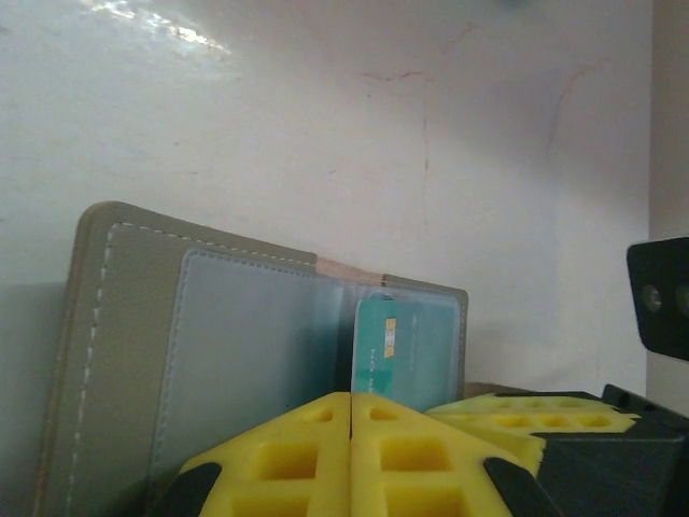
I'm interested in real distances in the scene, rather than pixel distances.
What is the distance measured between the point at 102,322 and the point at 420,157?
0.127m

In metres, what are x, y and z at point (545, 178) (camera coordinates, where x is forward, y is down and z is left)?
(0.256, -0.048, -0.122)

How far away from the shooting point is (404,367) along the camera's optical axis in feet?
0.438

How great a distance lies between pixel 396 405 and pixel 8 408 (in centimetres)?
7.1

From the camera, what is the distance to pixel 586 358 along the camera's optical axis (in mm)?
317

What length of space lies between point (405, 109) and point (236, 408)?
12.0 cm

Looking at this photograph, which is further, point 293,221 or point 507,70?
point 507,70

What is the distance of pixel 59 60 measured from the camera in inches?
3.21

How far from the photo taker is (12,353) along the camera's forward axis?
7.5cm

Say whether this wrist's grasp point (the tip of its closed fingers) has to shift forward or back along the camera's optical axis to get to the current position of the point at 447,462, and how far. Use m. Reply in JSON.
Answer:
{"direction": "back", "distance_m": 0.028}

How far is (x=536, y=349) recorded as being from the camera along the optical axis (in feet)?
0.816

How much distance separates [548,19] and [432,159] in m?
0.167

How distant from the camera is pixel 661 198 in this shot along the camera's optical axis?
51.4 centimetres

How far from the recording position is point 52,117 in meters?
0.081

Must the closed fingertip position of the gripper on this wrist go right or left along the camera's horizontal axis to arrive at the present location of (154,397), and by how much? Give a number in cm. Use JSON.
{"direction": "left", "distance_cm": 3.8}

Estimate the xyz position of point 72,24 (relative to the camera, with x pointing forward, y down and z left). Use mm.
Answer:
(83, -46, 54)

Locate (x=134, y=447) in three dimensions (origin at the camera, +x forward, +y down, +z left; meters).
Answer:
(0.077, 0.035, 0.039)

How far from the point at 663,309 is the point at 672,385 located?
47.2 cm

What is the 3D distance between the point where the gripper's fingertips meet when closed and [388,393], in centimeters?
3.5

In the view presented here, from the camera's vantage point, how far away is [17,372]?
2.97 inches

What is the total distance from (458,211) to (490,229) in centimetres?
3.1

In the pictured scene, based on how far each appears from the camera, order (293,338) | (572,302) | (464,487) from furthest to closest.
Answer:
(572,302)
(293,338)
(464,487)

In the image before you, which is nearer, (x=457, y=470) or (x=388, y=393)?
(x=457, y=470)

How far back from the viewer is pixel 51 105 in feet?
0.264

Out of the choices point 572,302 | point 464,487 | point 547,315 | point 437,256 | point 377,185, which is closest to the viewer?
point 464,487

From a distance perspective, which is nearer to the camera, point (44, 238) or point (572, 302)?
point (44, 238)

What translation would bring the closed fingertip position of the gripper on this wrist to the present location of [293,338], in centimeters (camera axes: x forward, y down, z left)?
(1.3, -1.4, 1.5)
